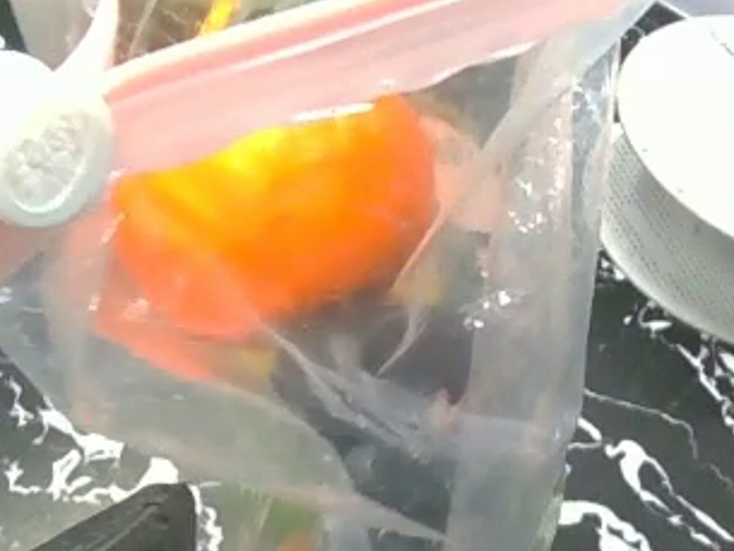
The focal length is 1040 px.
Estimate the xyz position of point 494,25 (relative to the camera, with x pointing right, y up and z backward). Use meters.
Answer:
(0.016, 0.030, -0.131)

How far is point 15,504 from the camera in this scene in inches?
16.73

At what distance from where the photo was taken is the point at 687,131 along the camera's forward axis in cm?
52.8

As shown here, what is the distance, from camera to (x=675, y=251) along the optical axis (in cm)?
52.5

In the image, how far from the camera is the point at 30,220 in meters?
0.111

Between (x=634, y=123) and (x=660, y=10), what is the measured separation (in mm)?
236

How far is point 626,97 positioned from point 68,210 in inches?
18.24

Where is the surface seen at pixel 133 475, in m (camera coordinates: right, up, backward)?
(-0.096, -0.084, -0.438)

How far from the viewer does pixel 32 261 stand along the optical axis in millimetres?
114

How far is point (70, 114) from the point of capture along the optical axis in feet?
0.365

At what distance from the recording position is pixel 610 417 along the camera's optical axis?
1.586 ft

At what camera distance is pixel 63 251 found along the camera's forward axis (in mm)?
115
